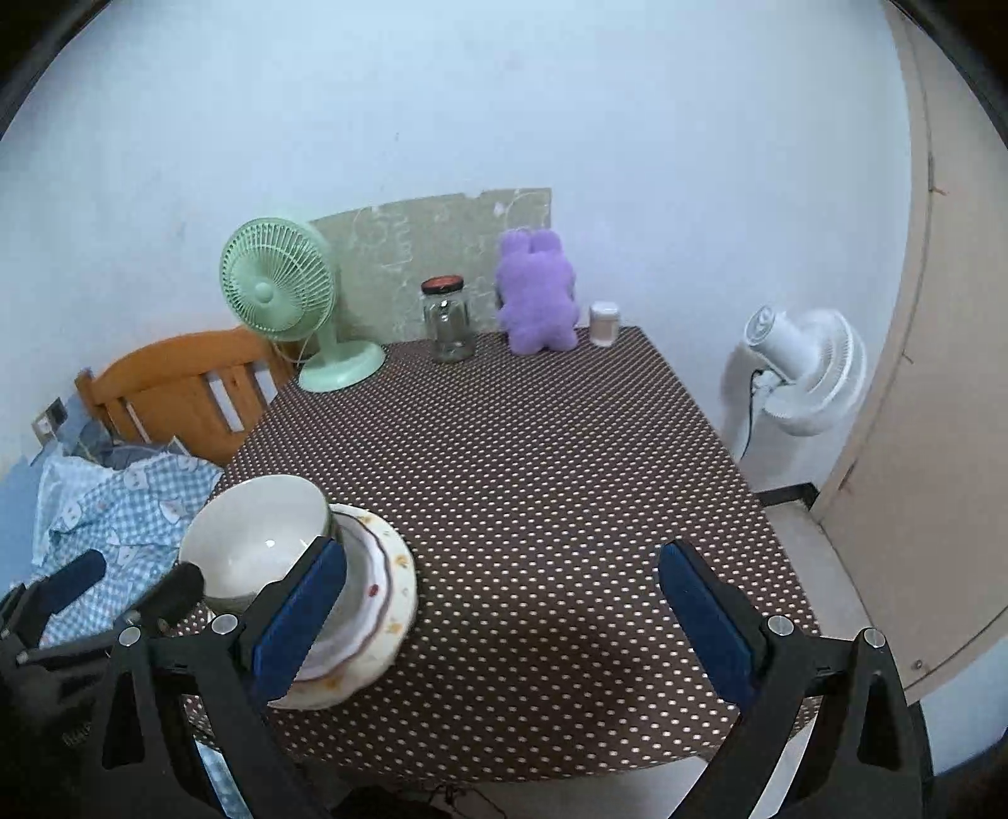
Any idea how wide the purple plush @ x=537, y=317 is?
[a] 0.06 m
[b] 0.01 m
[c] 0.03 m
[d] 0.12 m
d
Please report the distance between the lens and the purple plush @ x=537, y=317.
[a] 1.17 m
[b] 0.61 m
b
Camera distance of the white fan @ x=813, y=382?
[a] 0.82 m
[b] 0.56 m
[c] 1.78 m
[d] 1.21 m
b
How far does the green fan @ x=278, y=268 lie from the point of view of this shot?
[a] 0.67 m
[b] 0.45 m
b
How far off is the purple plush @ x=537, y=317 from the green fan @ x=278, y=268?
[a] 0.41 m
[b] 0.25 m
a
